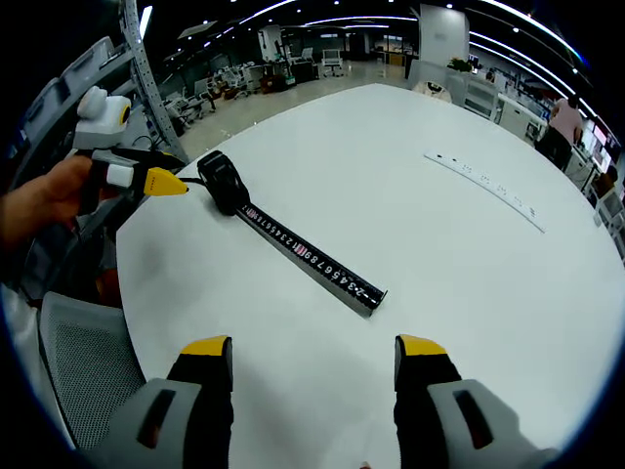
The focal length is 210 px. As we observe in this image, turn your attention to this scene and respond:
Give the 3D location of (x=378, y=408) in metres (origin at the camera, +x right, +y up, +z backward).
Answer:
(0.055, -0.150, -0.134)

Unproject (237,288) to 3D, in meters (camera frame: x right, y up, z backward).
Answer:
(-0.090, -0.054, -0.221)

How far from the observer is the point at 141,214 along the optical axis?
34.7 cm

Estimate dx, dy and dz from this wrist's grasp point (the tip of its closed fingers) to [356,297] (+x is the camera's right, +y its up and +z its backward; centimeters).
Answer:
(3.4, 0.9, -6.1)

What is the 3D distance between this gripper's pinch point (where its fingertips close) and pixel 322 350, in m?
0.063

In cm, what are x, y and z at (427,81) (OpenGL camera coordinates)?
(75.2, 108.5, -93.8)

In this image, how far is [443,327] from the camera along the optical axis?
0.169 meters

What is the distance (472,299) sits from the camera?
0.587 ft

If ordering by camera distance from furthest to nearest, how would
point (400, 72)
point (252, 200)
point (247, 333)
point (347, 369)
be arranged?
point (400, 72) → point (252, 200) → point (247, 333) → point (347, 369)

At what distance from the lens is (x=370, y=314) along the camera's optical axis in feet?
0.615

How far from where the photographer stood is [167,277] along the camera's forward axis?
24.0 centimetres

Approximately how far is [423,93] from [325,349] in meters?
1.546

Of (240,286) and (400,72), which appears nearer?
(240,286)

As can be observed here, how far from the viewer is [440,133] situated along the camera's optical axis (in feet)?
1.330

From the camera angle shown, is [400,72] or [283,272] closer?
[283,272]

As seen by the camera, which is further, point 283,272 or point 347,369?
point 283,272

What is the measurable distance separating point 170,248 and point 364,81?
4986 mm

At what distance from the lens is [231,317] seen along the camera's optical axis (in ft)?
0.661

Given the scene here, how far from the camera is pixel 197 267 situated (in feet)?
0.801

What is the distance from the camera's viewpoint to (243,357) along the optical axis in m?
0.175

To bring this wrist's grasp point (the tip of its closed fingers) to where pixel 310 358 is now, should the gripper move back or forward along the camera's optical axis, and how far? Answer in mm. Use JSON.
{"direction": "forward", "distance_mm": 46}

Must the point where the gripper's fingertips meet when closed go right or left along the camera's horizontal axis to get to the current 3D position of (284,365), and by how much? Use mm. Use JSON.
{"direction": "left", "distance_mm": 34}

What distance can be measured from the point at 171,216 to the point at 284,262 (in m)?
0.260

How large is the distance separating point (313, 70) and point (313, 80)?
0.856 ft

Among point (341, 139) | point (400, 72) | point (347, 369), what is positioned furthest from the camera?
point (400, 72)

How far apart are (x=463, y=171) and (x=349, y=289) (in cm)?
33.1

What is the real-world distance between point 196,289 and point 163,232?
0.163m
